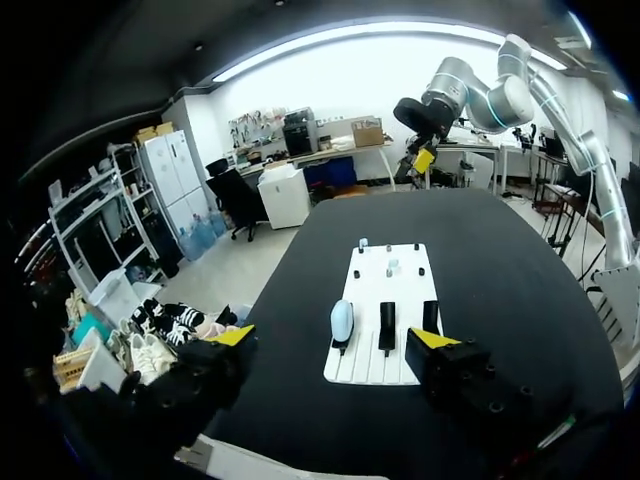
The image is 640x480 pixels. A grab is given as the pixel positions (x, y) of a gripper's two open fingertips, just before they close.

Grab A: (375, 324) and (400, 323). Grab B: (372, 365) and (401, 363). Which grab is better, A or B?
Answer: A

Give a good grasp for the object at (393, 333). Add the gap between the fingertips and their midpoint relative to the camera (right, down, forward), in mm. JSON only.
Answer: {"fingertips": [[372, 334], [402, 333]], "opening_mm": 42, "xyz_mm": [72, 112, 265]}

